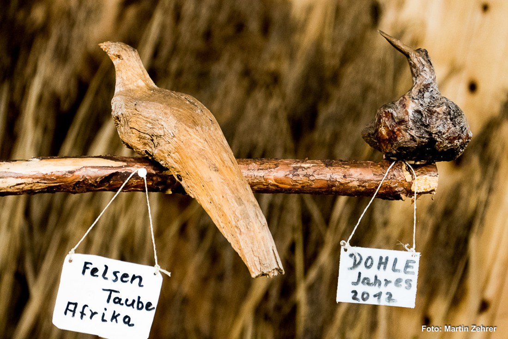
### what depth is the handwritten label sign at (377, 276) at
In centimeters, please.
54.2

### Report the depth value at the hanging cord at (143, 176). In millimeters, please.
518

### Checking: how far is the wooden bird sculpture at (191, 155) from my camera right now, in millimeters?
485

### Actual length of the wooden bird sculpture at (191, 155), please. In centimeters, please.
23.4

